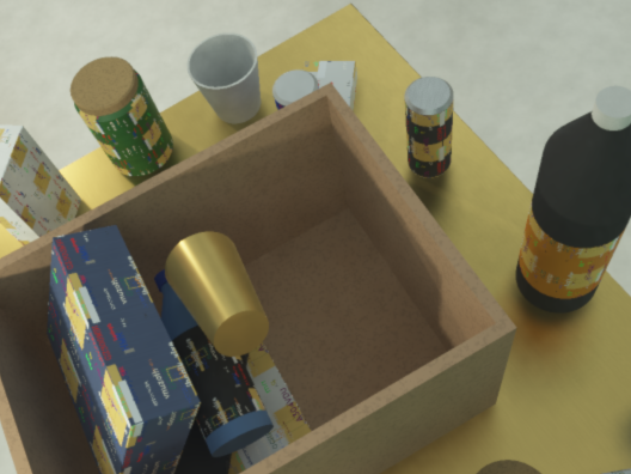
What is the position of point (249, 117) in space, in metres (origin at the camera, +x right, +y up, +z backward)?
(-0.089, 0.159, -0.996)

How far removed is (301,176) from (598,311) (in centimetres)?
35.3

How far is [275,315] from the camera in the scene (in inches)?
33.71

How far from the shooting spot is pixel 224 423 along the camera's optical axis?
661 millimetres

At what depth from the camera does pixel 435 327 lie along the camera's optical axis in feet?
2.627

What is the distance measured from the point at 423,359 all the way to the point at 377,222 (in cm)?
15.8

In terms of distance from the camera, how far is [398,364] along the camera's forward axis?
0.809 metres

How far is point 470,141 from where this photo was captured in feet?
3.065

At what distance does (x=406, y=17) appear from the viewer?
208.6 centimetres

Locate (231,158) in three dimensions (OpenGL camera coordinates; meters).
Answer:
(-0.082, 0.076, -0.723)

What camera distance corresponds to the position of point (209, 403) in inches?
26.37

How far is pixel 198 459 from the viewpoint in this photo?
0.706m

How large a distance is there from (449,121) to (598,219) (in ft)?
0.807

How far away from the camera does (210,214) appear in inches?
30.62

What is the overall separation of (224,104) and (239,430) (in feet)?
1.488

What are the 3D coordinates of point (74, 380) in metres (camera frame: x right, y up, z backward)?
(-0.226, -0.134, -0.692)

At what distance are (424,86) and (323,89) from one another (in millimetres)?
146
